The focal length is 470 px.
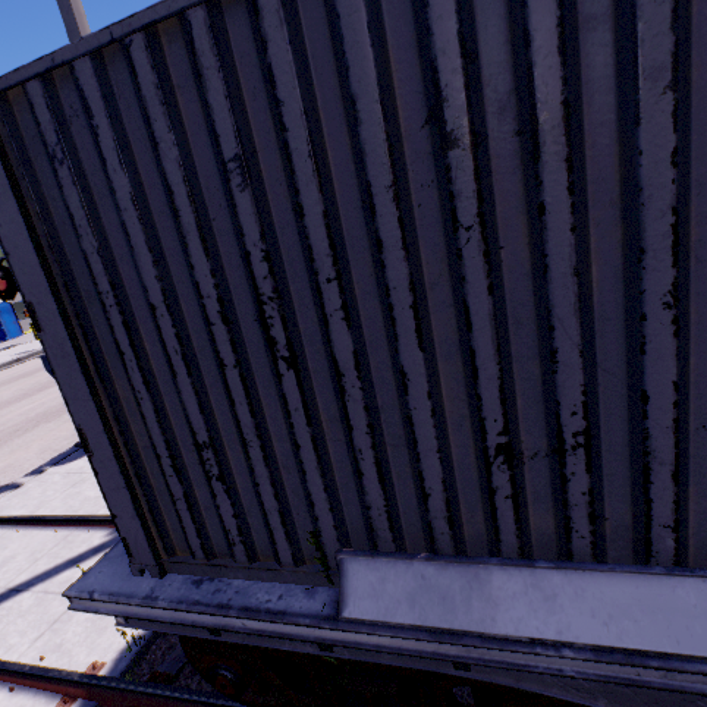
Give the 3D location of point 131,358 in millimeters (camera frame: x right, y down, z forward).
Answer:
(-1100, 29, 2301)

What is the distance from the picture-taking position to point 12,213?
2.17 metres

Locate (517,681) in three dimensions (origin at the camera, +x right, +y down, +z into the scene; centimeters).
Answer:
(75, 150, 214)

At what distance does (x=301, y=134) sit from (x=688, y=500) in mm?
1966

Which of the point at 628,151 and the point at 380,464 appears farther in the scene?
the point at 380,464

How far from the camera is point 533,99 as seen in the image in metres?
1.48

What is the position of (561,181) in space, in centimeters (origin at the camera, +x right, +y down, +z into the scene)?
(66, -55, 153)

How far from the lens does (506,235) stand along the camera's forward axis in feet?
5.42

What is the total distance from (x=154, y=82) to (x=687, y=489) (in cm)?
252

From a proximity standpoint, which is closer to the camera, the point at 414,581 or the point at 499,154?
the point at 499,154

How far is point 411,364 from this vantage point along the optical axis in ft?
6.15

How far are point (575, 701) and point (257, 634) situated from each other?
1.50 m

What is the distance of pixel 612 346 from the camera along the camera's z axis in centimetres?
167

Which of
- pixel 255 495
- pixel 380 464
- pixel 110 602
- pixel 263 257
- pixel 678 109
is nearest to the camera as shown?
pixel 678 109

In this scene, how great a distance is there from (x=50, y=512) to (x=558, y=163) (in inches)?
320

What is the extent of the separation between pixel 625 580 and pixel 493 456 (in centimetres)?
69

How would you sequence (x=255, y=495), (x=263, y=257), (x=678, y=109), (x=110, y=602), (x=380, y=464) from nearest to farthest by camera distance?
(x=678, y=109)
(x=263, y=257)
(x=380, y=464)
(x=255, y=495)
(x=110, y=602)

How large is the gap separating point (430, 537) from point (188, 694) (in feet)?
8.66

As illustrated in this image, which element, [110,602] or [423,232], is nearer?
[423,232]

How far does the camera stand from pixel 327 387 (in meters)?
2.06

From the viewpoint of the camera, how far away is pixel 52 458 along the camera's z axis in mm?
9059

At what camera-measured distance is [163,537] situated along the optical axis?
2.68 metres

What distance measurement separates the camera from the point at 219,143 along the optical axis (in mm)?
1818
